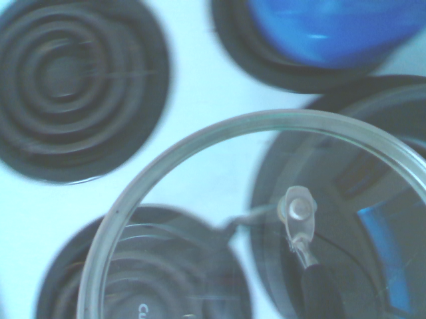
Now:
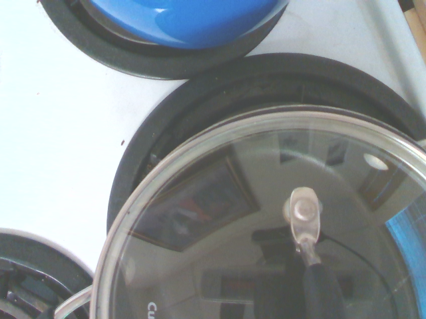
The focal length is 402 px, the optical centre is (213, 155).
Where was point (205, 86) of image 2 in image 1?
[331, 99]
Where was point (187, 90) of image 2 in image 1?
[316, 101]
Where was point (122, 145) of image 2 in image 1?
[260, 144]
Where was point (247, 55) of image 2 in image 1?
[367, 75]
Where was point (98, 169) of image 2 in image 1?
[240, 162]
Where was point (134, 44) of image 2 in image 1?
[275, 64]
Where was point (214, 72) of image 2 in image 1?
[340, 88]
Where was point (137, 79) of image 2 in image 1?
[275, 92]
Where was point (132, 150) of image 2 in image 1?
[270, 148]
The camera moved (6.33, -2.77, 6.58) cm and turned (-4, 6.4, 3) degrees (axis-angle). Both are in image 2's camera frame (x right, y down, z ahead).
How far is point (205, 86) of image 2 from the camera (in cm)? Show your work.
Match in image 1: (331, 99)
Lens distortion: small
Without the rotation = (331, 99) rotated by (4, -6.4, -3) degrees = (281, 67)
Shift in x = 281 - 205 = 76 px
Pixels from centre = 281 - 213 = 68 px
Depth = (focal length * move right - pixels from centre * move ahead) / shift = (402 * 6.33 - 68 * 6.58) / 76 = (2544.66 - 447.44) / 76 = 2097.22 / 76 = 27.6 cm
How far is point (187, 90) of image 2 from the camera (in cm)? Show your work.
Match in image 1: (316, 101)
Lens distortion: small
Without the rotation = (316, 101) rotated by (4, -6.4, -3) degrees = (267, 69)
Shift in x = 267 - 187 = 80 px
Pixels from centre = 267 - 213 = 54 px
Depth = (focal length * move right - pixels from centre * move ahead) / shift = (402 * 6.33 - 54 * 6.58) / 80 = (2544.66 - 355.32) / 80 = 2189.34 / 80 = 27.4 cm
